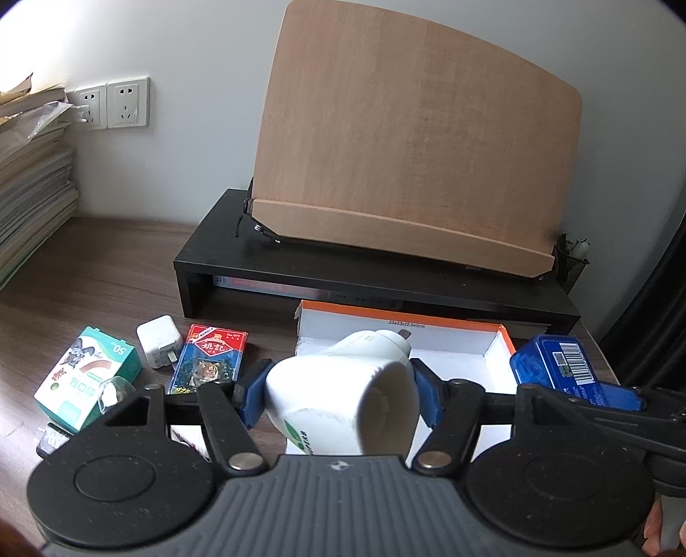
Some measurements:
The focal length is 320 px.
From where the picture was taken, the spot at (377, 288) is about 30.8 cm away.
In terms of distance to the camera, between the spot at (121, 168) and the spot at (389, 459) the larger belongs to the spot at (121, 168).
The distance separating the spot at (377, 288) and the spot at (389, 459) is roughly 25.1 cm.
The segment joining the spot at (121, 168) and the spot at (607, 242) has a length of 96.2 cm.
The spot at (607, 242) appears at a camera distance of 51.0 cm.
